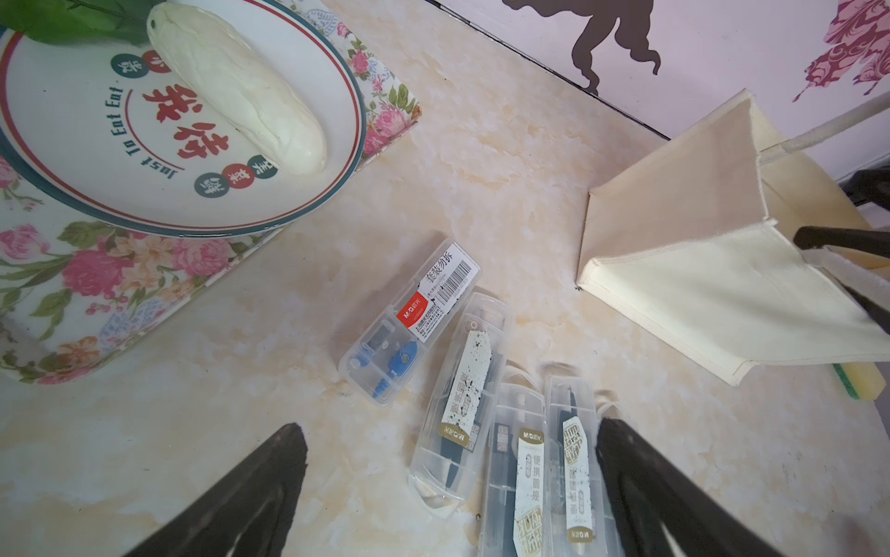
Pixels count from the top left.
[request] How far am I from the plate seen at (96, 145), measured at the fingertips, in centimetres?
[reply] 25.2
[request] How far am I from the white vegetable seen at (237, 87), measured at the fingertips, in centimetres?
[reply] 21.4
